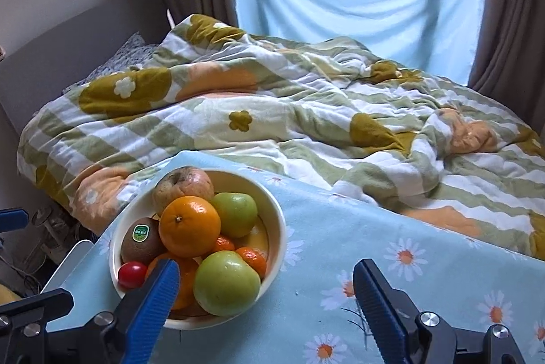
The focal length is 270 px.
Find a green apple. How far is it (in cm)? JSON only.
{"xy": [227, 285], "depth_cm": 20.2}
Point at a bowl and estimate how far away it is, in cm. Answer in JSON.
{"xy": [192, 319], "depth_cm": 22.8}
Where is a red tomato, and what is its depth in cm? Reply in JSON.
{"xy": [131, 274], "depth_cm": 24.2}
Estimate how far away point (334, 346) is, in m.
0.226
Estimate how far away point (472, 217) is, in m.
0.468
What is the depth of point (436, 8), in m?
0.897
